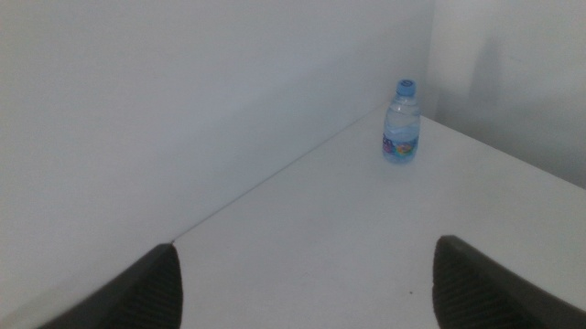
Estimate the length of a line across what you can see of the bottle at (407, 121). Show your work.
Real size: about 6.0 cm
Edge pixels: (386, 119), (419, 123)
Apparent size = sqrt((419 - 386)^2 + (123 - 119)^2) = 33 px
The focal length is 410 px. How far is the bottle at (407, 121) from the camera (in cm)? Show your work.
Depth = focal length * real size / apparent size = 410 * 6.0 / 33 = 74.5 cm
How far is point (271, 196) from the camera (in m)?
0.78
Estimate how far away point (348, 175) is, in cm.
80.0
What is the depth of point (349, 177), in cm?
79.4
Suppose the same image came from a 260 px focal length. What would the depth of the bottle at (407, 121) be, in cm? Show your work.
Depth = focal length * real size / apparent size = 260 * 6.0 / 33 = 47.3 cm
